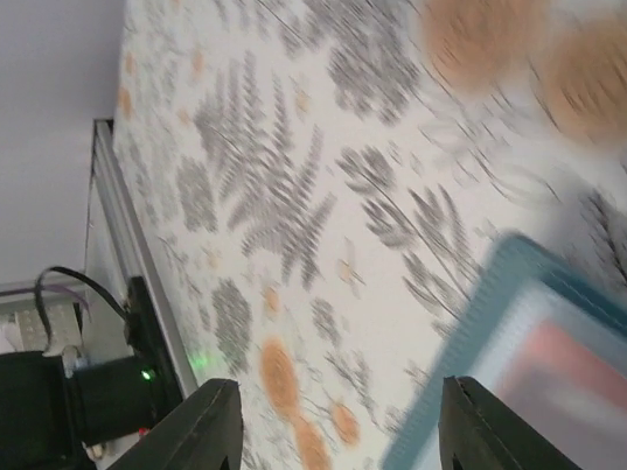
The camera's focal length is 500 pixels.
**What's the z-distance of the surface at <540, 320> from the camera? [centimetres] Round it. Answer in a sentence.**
Its depth is about 10 centimetres.

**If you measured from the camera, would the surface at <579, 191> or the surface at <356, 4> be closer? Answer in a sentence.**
The surface at <579, 191> is the nearer one.

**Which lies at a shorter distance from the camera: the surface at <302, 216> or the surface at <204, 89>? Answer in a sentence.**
That would be the surface at <302, 216>.

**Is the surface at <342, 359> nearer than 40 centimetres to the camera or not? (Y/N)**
Y

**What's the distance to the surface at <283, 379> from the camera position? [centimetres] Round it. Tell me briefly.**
Roughly 26 centimetres from the viewpoint.

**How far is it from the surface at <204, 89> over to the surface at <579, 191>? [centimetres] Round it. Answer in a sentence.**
I get 24 centimetres.

